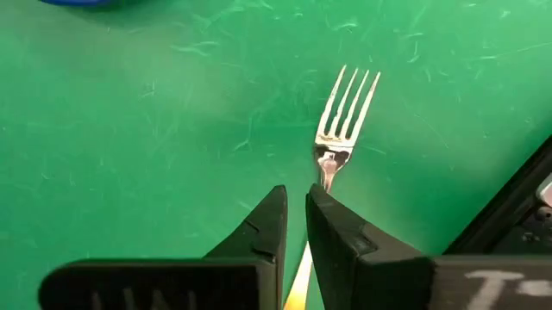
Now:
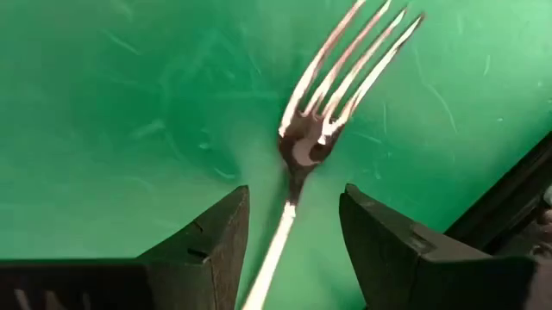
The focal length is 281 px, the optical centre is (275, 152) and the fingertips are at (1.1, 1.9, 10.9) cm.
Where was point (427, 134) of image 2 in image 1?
[423, 148]
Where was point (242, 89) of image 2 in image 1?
[292, 121]
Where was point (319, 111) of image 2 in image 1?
[336, 134]
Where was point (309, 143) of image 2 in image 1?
[333, 153]
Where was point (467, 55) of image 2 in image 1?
[440, 92]
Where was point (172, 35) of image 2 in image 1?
[256, 94]
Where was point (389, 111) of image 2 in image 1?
[388, 132]
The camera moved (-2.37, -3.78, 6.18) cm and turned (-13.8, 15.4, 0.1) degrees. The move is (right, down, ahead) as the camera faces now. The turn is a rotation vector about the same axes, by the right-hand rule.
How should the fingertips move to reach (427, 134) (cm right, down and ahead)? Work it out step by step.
In image 1: (423, 148)
Lens distortion: small
With the camera's turn undone = (423, 148) rotated by (13.8, -15.4, -0.1) degrees = (339, 82)
Shift in x = 339 - 427 = -88 px
Pixels from centre = 339 - 275 = 64 px
Depth = (focal length × move right - pixels from centre × move ahead) / shift = (281 × (-2.37) - 64 × 6.18) / (-88) = (-665.97 - 395.52) / (-88) = -1061.49 / (-88) = 12.1 cm
Right of the camera = (x - centre x) × depth / focal length = (427 - 275) × 12.1 / 281 = 6.5 cm
Down from the camera = (y - centre y) × depth / focal length = (134 - 152) × 12.1 / 281 = -0.8 cm
Offset = (right, down, depth) - fingertips = (6.5, -0.8, 12.1) - (1.1, 1.9, 10.9) = (5.4, -2.7, 1.2) cm
Is that point where the fingertips would close? no
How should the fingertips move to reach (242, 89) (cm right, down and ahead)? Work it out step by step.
In image 1: (292, 121)
Lens distortion: small
With the camera's turn undone = (292, 121) rotated by (13.8, -15.4, -0.1) degrees = (214, 47)
Shift in y = 47 - 89 = -42 px
Pixels from centre = 47 - 152 = -105 px
Depth = (focal length × move down - pixels from centre × move ahead) / shift = (281 × (-3.78) - (-105) × 6.18) / (-42) = (-1062.18 - (-648.9)) / (-42) = -413.28 / (-42) = 9.8 cm
Right of the camera = (x - centre x) × depth / focal length = (242 - 275) × 9.8 / 281 = -1.2 cm
Down from the camera = (y - centre y) × depth / focal length = (89 - 152) × 9.8 / 281 = -2.2 cm
Offset = (right, down, depth) - fingertips = (-1.2, -2.2, 9.8) - (1.1, 1.9, 10.9) = (-2.3, -4.1, -1.1) cm
Is that point where the fingertips would close? no
